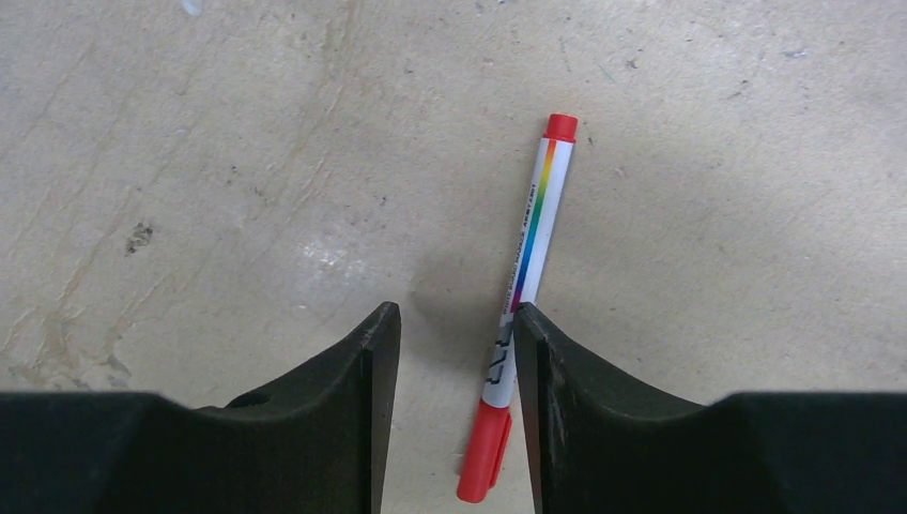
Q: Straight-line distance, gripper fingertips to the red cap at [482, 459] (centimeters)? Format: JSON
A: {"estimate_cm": 5.3}
